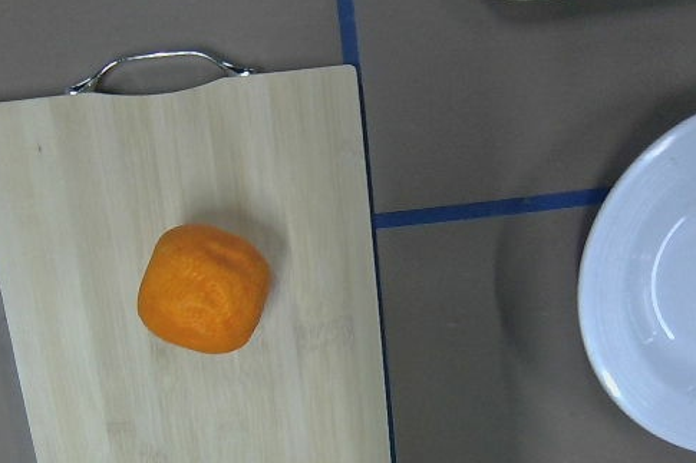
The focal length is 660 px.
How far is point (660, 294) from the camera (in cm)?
42.2
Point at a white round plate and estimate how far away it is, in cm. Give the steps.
Position in the image: (673, 270)
Edges: (673, 129), (673, 442)
Span in pixels = 442 - 129 = 313 px
Actual span ≈ 19.4 cm
Depth = focal length · actual span / span in pixels = 660 · 19.4 / 313 = 40.9 cm
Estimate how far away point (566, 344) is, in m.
0.44
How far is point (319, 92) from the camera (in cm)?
40.1
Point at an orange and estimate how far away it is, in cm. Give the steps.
Position in the image: (204, 287)
Edges: (185, 347), (223, 231)
Span in pixels = √((223 - 185)² + (347 - 231)²) = 122 px
Actual span ≈ 7.0 cm
Depth = focal length · actual span / span in pixels = 660 · 7.0 / 122 = 37.9 cm
